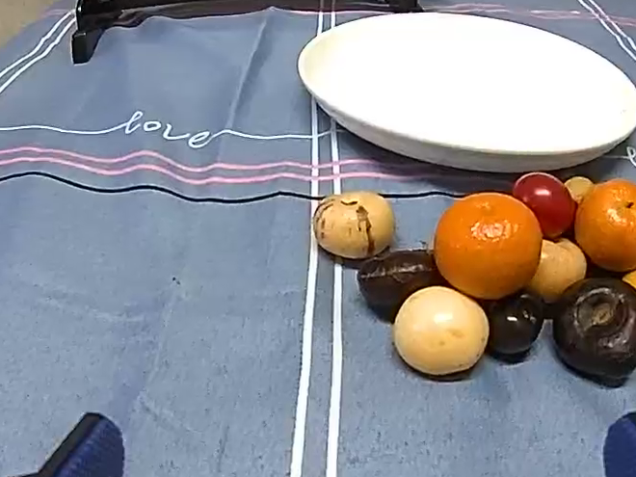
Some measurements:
Is the speckled cream fruit at 438,329 narrow enough relative to a 9.7cm gripper opening? Write 1 for yes and 0 for no. 1
With respect to the picture, does the white oval plate at 449,90 head down or up to reach the speckled cream fruit at 438,329? down
Is the speckled cream fruit at 438,329 positioned nearer to the camera than the white oval plate at 449,90, or farther away from it? Answer with closer or farther. closer
Toward which side of the image, left or right, must the white oval plate at 449,90 move to be horizontally centred? left
